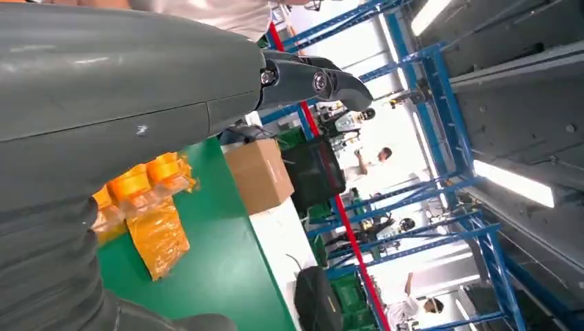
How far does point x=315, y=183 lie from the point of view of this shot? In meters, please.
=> 1.988m
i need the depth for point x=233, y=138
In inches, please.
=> 35.8in
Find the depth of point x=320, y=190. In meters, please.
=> 1.992m
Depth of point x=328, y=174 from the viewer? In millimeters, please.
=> 1980mm
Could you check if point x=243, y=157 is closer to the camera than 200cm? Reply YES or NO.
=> YES
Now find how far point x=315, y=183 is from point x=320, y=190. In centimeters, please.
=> 6.4cm
